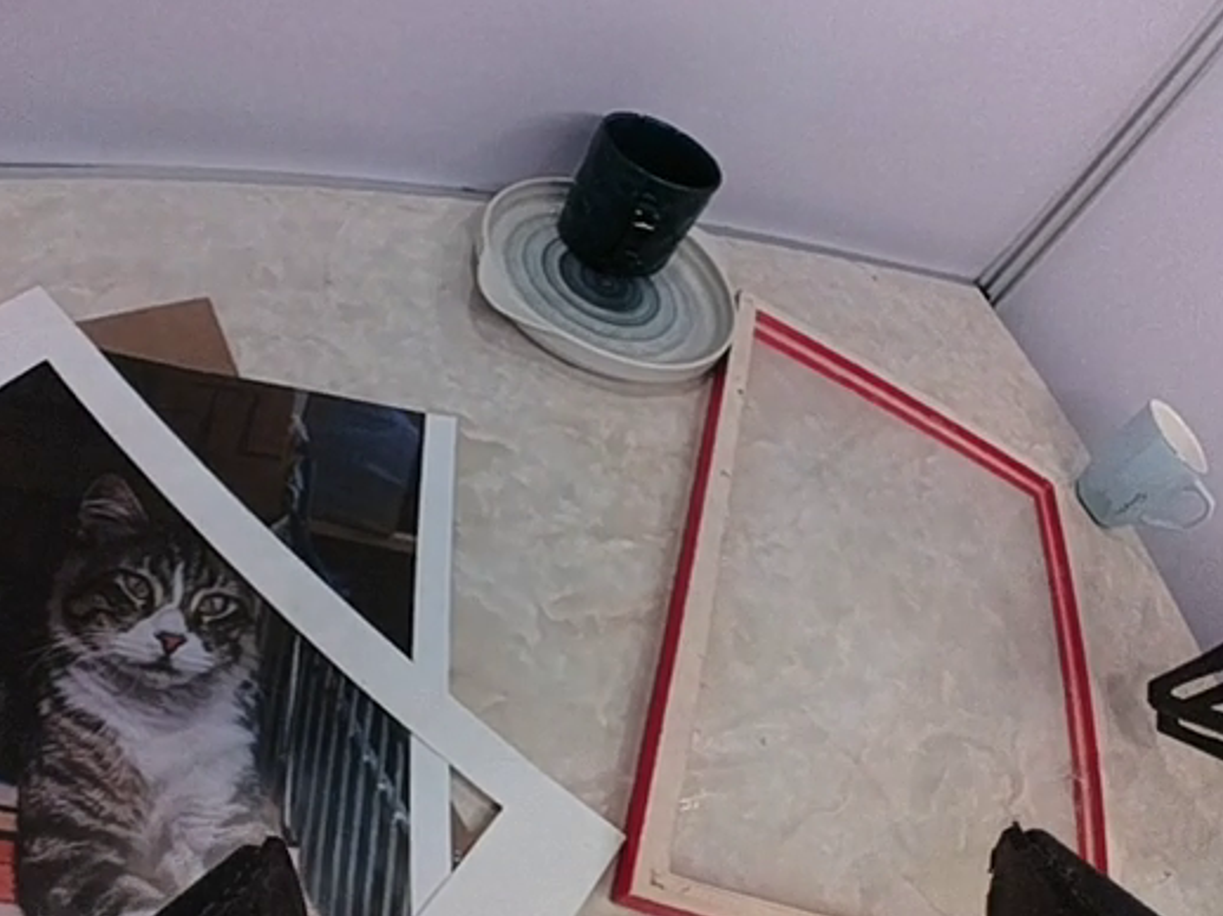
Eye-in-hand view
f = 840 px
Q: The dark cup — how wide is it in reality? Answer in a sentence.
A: The dark cup measures 82 mm across.
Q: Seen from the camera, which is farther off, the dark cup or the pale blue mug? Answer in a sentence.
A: As for the dark cup and the pale blue mug, the farther away is the pale blue mug.
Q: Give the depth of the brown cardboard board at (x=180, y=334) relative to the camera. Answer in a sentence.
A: The brown cardboard board at (x=180, y=334) is at a depth of 389 mm.
